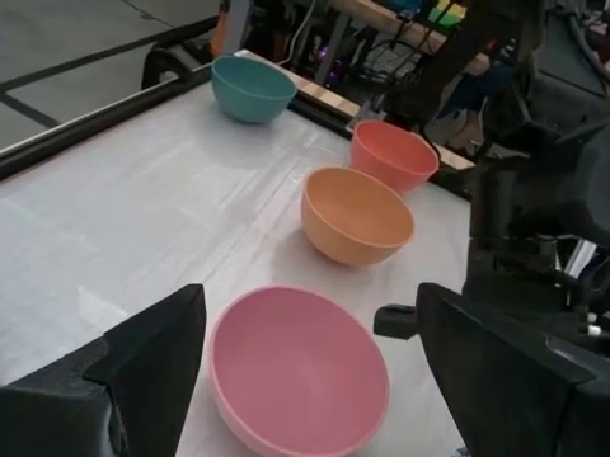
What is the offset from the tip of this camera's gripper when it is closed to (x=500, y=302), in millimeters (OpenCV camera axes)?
(125, 29, 168)

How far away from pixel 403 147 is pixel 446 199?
0.131m

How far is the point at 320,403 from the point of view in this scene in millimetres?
349

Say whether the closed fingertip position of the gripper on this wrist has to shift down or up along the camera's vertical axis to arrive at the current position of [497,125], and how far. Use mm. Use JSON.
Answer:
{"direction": "up", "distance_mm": 97}

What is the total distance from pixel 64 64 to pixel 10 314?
222.8 cm

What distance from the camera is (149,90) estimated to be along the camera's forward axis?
663 mm

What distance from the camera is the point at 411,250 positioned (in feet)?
2.051

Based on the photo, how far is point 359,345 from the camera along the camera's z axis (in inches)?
13.94

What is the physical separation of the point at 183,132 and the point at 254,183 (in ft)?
0.492

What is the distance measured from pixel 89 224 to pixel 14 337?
0.504 ft

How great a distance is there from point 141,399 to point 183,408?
0.90 inches

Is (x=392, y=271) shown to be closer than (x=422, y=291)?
No

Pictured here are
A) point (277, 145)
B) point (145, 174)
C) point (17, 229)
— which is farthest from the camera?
point (277, 145)

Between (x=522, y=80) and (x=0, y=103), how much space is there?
81.52 inches

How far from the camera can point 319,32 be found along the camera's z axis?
2.231 m

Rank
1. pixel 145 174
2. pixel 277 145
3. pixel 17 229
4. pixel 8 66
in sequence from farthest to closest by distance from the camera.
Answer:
1. pixel 8 66
2. pixel 277 145
3. pixel 145 174
4. pixel 17 229

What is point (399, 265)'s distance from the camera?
0.586m

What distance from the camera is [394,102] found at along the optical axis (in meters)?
0.738

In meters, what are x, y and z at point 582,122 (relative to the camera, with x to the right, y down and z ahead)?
(0.180, -0.069, 0.282)

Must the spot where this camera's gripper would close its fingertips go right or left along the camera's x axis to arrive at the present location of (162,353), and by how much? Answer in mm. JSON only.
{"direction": "left", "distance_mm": 28}

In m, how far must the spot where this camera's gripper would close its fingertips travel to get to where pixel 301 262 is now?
0.417

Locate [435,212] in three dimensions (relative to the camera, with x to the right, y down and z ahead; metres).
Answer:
(0.223, -0.027, 0.730)

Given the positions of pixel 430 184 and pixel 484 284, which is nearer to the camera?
pixel 484 284

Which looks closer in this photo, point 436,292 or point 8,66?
point 436,292

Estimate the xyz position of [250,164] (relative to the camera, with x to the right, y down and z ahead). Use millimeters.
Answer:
(-86, -100, 642)

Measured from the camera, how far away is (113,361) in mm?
63

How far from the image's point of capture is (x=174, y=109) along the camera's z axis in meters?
0.681
